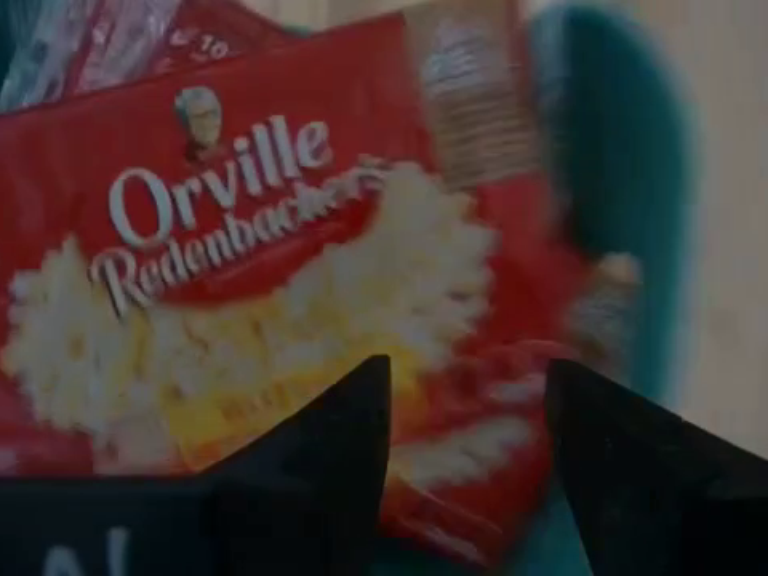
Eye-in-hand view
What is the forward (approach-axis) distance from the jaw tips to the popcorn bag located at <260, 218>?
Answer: roughly 52 mm
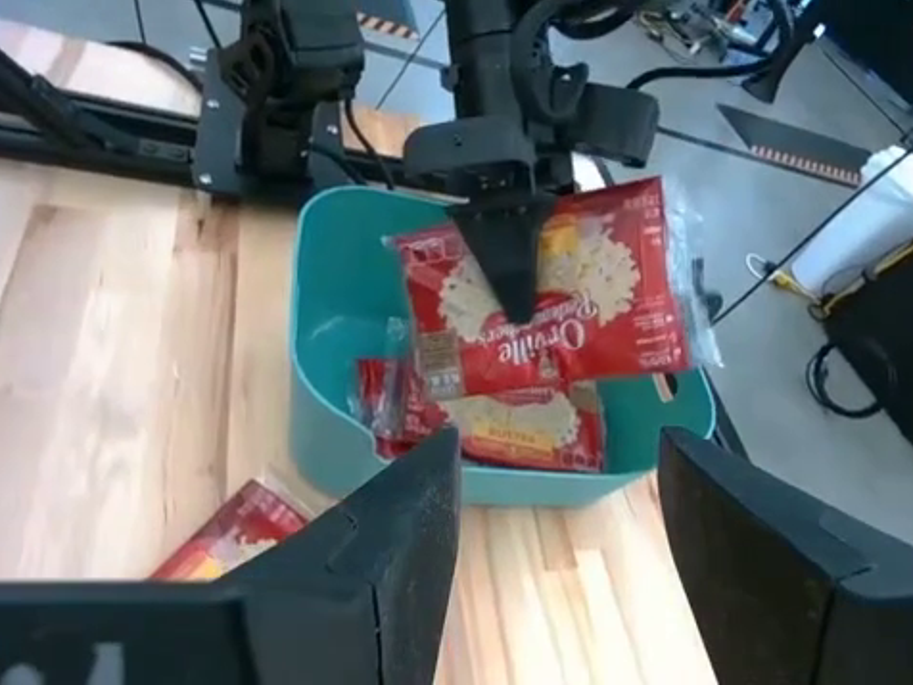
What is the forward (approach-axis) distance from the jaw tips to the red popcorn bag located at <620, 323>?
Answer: roughly 213 mm
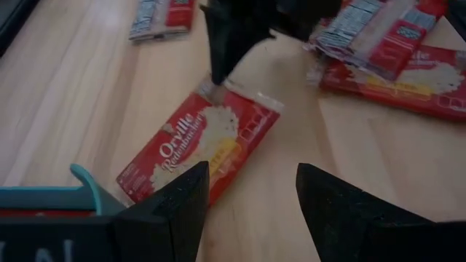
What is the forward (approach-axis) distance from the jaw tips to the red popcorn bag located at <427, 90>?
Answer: roughly 156 mm
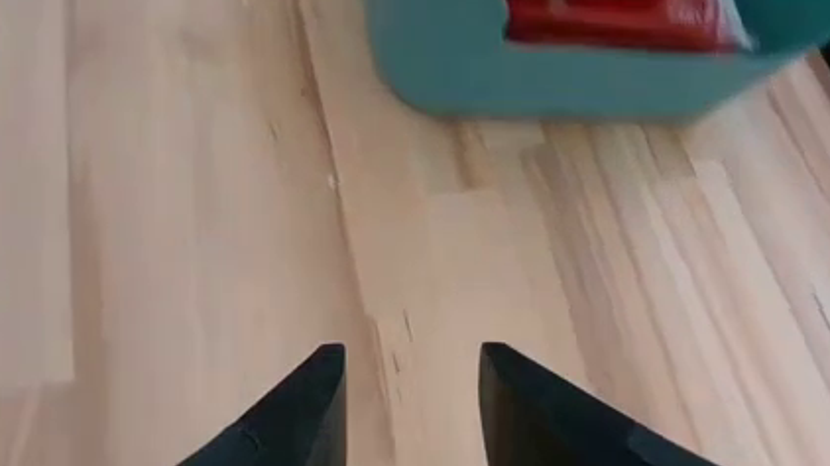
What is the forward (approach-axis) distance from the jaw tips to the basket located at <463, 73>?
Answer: roughly 252 mm
